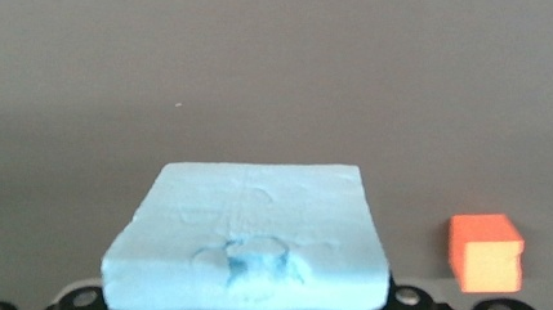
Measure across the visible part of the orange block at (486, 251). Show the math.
Physical size ~ 8.3 cm
Opposite edges: (486, 215), (486, 291)
Apparent size = 291 - 215 = 76 px
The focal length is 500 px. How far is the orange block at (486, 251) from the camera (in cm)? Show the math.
Distance from the camera = focal length * physical size / apparent size = 500 * 8.3 / 76 = 54.6 cm
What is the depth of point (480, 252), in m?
0.540
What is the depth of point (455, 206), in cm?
59.1
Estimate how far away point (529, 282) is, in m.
0.606
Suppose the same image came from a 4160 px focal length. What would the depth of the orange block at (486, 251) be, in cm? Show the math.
Distance from the camera = focal length * physical size / apparent size = 4160 * 8.3 / 76 = 454.3 cm
